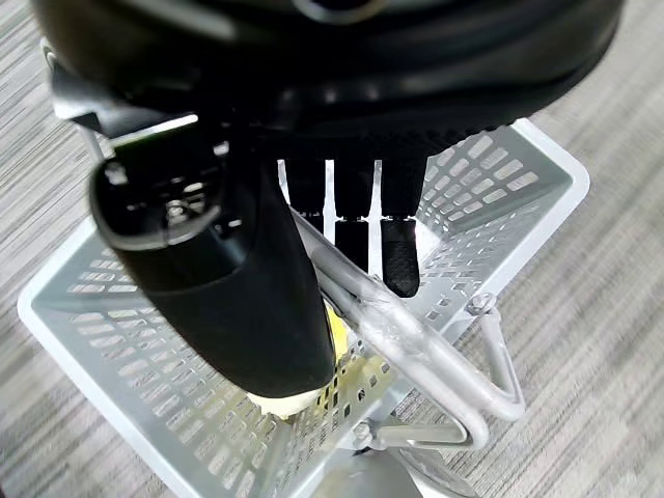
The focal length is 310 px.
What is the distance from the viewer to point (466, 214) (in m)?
0.357

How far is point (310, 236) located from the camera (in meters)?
0.099

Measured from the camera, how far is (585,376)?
55.0 cm

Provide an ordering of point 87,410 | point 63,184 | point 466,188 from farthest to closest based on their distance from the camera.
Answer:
point 63,184, point 87,410, point 466,188

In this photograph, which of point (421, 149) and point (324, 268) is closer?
point (421, 149)

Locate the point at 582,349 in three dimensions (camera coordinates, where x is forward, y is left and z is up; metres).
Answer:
(0.560, -0.449, -0.163)

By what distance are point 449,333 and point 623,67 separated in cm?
88.9

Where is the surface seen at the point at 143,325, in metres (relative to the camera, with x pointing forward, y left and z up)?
(0.297, 0.179, -0.063)

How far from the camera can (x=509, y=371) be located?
0.386ft

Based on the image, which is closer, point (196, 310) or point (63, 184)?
point (196, 310)

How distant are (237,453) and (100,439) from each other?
50.9 cm

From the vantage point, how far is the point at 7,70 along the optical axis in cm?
82.1

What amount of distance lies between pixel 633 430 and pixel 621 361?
11.4 cm

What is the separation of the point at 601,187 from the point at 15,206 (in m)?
1.270

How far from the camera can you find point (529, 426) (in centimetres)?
53.6

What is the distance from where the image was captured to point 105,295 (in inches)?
10.88

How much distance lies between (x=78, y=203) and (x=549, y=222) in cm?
87.1

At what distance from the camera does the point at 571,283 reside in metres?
0.588

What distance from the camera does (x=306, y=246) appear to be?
0.097 m

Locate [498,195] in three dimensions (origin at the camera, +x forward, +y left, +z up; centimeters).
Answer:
(29.7, -15.8, 6.0)

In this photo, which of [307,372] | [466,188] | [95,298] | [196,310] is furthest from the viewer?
[466,188]

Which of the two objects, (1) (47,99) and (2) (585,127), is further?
(1) (47,99)

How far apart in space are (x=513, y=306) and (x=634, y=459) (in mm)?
311
